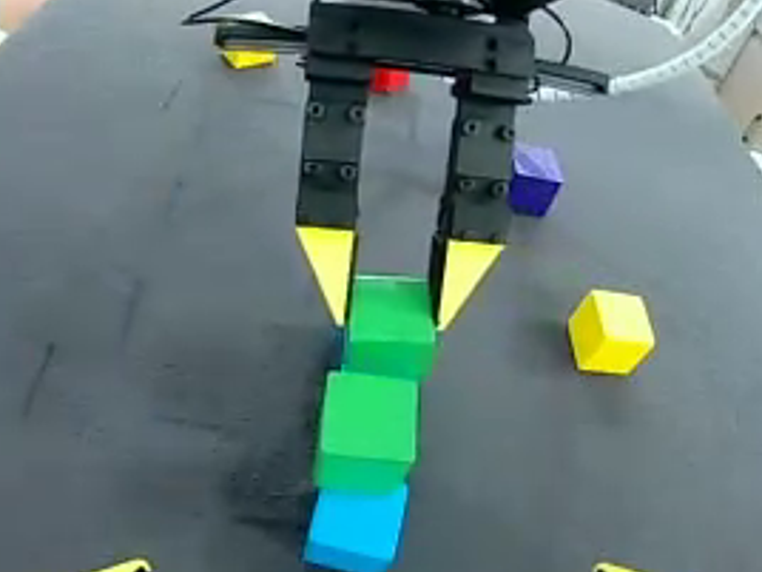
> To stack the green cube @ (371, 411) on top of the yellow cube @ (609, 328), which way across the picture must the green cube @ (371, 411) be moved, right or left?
right
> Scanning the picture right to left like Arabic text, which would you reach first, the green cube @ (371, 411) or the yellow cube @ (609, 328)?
the yellow cube
